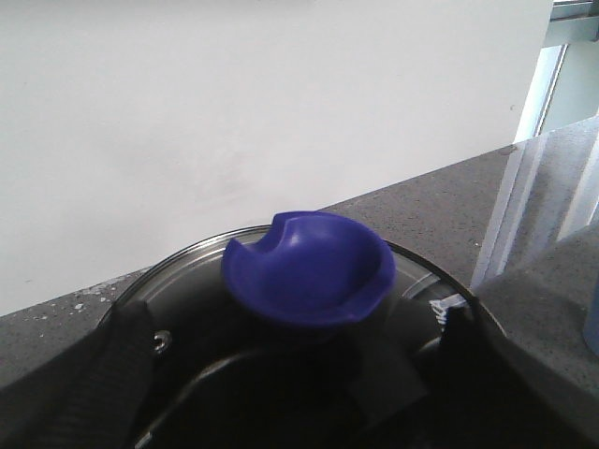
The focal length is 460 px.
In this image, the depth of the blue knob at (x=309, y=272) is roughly 174 mm.
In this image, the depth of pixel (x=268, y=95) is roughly 449 mm.
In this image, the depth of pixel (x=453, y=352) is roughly 95 mm.
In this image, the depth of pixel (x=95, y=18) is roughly 338 mm.
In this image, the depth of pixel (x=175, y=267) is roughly 233 mm.
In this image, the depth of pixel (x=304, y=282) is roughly 171 mm.
